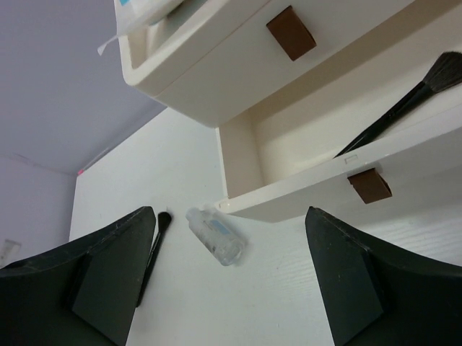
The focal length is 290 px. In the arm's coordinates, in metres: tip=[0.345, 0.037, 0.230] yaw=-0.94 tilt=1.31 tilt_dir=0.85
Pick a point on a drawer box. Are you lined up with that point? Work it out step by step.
Drawer box: at (216, 65)
Where the gripper would land if lowered straight down: (366, 248)
Error right in the image ≈ -0.026 m
Error up in the image ≈ 0.123 m
Image right, in the arm's axes = (cos(yaw), sin(yaw)) = (cos(-0.94), sin(-0.94)) = (0.590, -0.808)
Image up, in the arm's axes = (-sin(yaw), cos(yaw)) = (0.808, 0.590)
Move = error right × image right + error up × image up = -0.026 × (0.590, -0.808) + 0.123 × (0.808, 0.590) = (0.084, 0.094) m
Goal = tip + move = (0.345, 0.037) + (0.084, 0.094) = (0.429, 0.131) m
Length of the move = √(0.084² + 0.094²) = 0.126 m
Lined up (within 0.02 m)? 0.126 ≥ 0.02, so no
